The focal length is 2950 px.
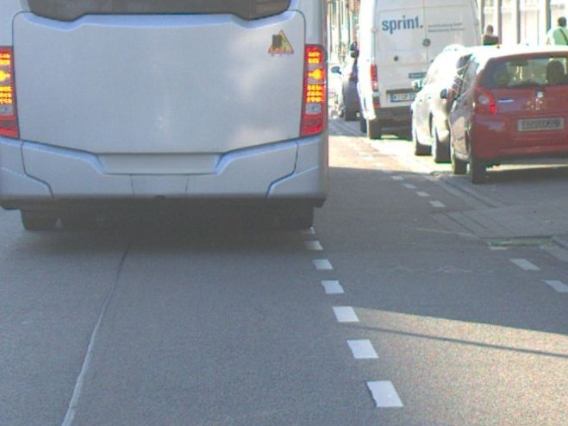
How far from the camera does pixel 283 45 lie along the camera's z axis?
70.7ft

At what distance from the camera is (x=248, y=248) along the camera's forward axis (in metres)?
22.8

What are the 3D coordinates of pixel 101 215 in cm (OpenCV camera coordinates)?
(-151, 2, 2435)

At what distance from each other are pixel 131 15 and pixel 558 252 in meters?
3.72

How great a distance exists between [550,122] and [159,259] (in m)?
11.6

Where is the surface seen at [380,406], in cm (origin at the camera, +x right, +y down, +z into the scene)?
(42, 83, 1280)

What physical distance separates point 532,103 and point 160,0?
1140 cm

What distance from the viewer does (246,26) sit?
21495mm

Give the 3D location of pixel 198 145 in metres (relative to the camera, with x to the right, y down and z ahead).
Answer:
(-0.63, -0.49, 21.57)

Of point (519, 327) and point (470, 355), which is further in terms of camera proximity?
point (519, 327)

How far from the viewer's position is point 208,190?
21569 millimetres

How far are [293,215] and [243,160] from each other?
9.22 ft

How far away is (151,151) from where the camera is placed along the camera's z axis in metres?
21.6

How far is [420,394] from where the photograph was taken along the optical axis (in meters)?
13.4

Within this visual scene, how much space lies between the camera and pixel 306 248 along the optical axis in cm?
2270

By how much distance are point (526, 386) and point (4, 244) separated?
10.1m

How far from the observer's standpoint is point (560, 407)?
509 inches

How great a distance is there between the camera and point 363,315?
17.3 metres

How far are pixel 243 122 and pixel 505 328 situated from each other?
219 inches
